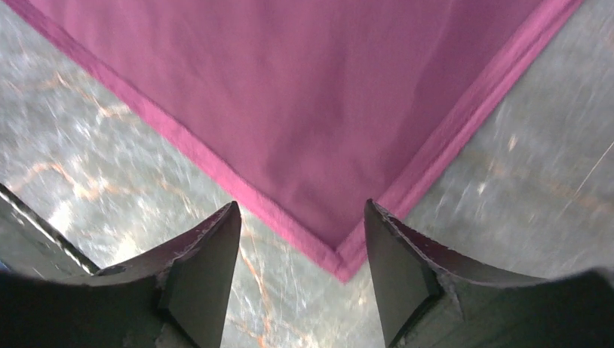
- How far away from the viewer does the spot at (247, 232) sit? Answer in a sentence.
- The z-distance from the camera to the spot at (247, 232) is 0.199 meters.
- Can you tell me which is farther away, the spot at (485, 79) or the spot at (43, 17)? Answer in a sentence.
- From the camera's viewpoint, the farther of the spot at (485, 79) and the spot at (43, 17) is the spot at (43, 17).
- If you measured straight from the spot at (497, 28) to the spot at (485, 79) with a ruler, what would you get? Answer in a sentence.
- As the crow flies, the spot at (497, 28) to the spot at (485, 79) is 0.022 meters.
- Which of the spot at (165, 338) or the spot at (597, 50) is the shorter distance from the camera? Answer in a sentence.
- Looking at the spot at (165, 338) and the spot at (597, 50), the camera sits closer to the spot at (165, 338).
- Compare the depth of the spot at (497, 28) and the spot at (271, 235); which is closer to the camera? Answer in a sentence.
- Between the spot at (497, 28) and the spot at (271, 235), the one closer to the camera is the spot at (497, 28).
